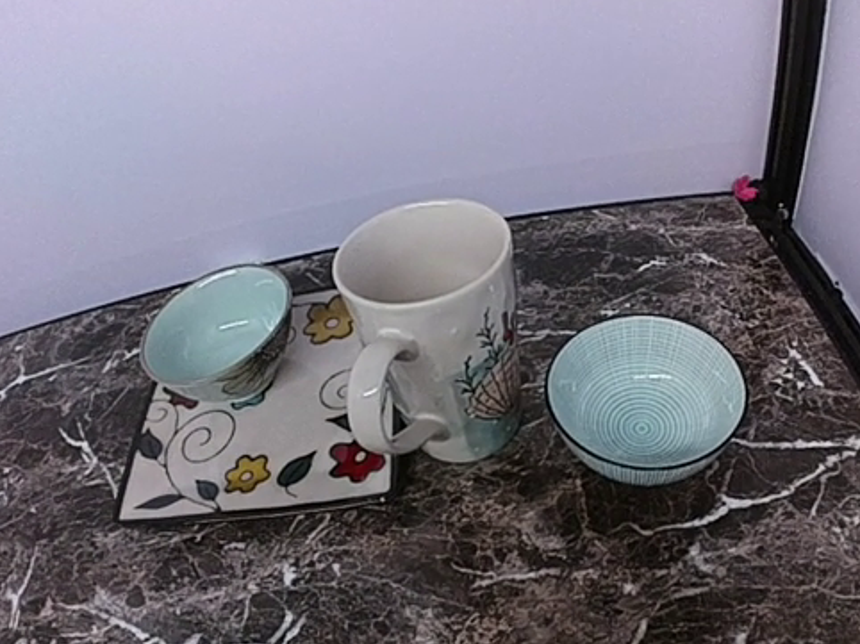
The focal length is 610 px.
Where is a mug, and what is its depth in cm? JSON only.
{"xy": [425, 273], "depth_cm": 34.4}
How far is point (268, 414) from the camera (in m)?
0.416
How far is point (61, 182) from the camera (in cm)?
47.8
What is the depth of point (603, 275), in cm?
48.2
